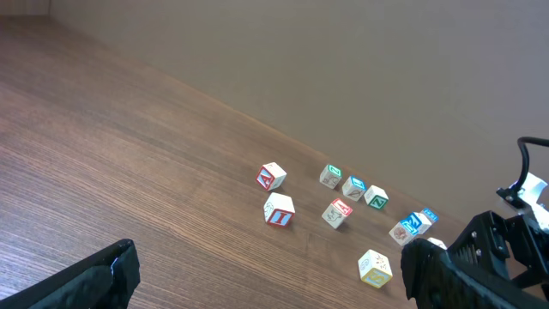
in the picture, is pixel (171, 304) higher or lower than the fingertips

lower

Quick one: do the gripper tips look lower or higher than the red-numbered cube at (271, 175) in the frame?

lower

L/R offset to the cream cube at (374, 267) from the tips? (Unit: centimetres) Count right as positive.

12.3

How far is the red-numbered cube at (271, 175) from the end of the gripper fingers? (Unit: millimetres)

318

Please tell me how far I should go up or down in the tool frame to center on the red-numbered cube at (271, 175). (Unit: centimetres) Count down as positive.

13.6

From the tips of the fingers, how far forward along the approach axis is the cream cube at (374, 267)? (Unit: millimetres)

177

